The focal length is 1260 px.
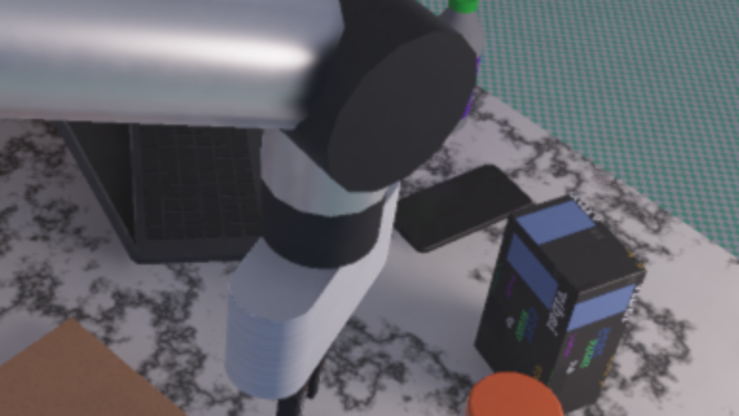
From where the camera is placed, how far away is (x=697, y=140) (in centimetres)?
269.2

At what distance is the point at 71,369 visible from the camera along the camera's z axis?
41.70 inches

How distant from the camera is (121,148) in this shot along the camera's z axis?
1.23 metres

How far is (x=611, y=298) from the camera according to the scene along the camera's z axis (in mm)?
1018

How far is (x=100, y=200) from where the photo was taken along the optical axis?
1112 mm

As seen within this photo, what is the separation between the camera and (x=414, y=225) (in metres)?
1.25

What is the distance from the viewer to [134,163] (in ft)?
4.14

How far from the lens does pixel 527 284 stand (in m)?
1.05
